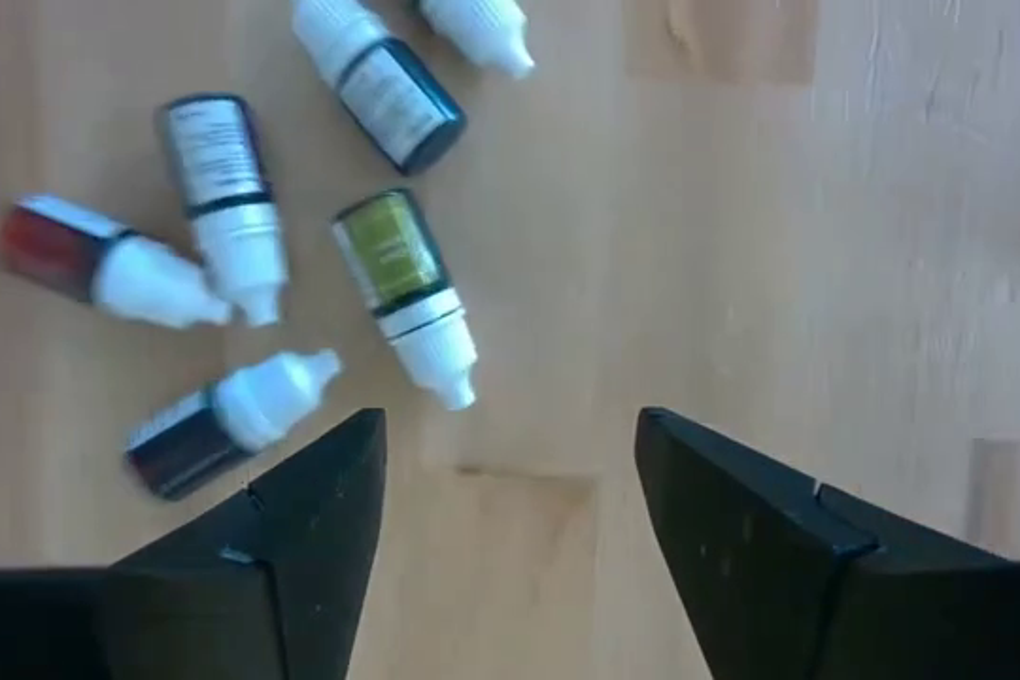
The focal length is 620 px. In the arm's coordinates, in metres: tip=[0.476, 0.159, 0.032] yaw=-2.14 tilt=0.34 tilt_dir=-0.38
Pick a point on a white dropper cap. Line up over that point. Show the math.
White dropper cap: pixel (435, 350)
Where the gripper would land: (524, 412)
Offset right in the picture ≈ -0.020 m
Offset up in the picture ≈ 0.016 m
Picture right, in the arm's axes = (cos(yaw), sin(yaw)) = (cos(-2.14), sin(-2.14)) = (-0.539, -0.842)
Picture up, in the arm's axes = (-sin(yaw), cos(yaw)) = (0.842, -0.539)
Move = offset right × picture right + offset up × picture up = -0.020 × (-0.539, -0.842) + 0.016 × (0.842, -0.539) = (0.024, 0.008) m
Goal = tip + move = (0.476, 0.159) + (0.024, 0.008) = (0.500, 0.167) m
Length of the move = √(0.024² + 0.008²) = 0.025 m
Already lined up (within 0.02 m)? 0.025 ≥ 0.02, so no
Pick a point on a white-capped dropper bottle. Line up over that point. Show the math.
White-capped dropper bottle: pixel (212, 431)
Where the gripper would land: (524, 412)
Offset right in the picture ≈ -0.066 m
Offset up in the picture ≈ -0.002 m
Picture right, in the arm's axes = (cos(yaw), sin(yaw)) = (cos(-2.14), sin(-2.14)) = (-0.539, -0.842)
Picture up, in the arm's axes = (-sin(yaw), cos(yaw)) = (0.842, -0.539)
Move = offset right × picture right + offset up × picture up = -0.066 × (-0.539, -0.842) + (-0.002) × (0.842, -0.539) = (0.034, 0.057) m
Goal = tip + move = (0.476, 0.159) + (0.034, 0.057) = (0.510, 0.216) m
Length of the move = √(0.034² + 0.057²) = 0.066 m
Already lined up (within 0.02 m)? 0.066 ≥ 0.02, so no
